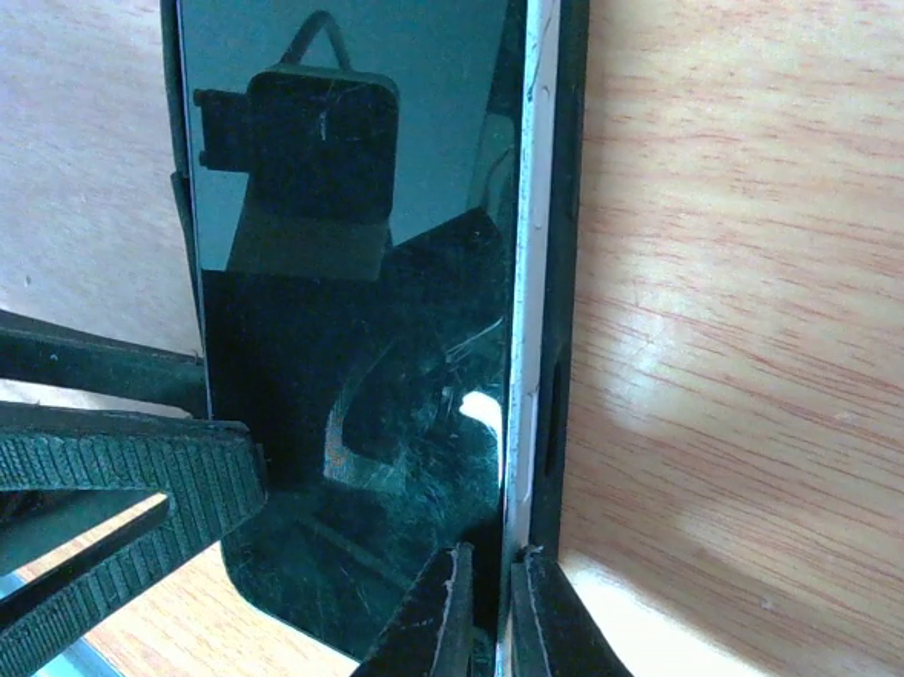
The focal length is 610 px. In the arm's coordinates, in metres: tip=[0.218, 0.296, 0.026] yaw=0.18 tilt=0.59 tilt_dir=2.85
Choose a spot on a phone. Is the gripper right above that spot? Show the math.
Phone: pixel (376, 152)
Going straight down, the gripper lands at: (490, 578)
Offset right in the picture ≈ -0.020 m
Offset up in the picture ≈ 0.066 m
Picture right, in the arm's axes = (cos(yaw), sin(yaw)) = (cos(0.18), sin(0.18)) = (0.984, 0.179)
Picture up, in the arm's axes = (-sin(yaw), cos(yaw)) = (-0.179, 0.984)
Move = offset right × picture right + offset up × picture up = -0.020 × (0.984, 0.179) + 0.066 × (-0.179, 0.984) = (-0.031, 0.061) m
New position = tip + move = (0.218, 0.296) + (-0.031, 0.061) = (0.187, 0.357) m
Length of the move = √((-0.031)² + 0.061²) = 0.068 m
Lined up (within 0.02 m)? 0.068 ≥ 0.02, so no
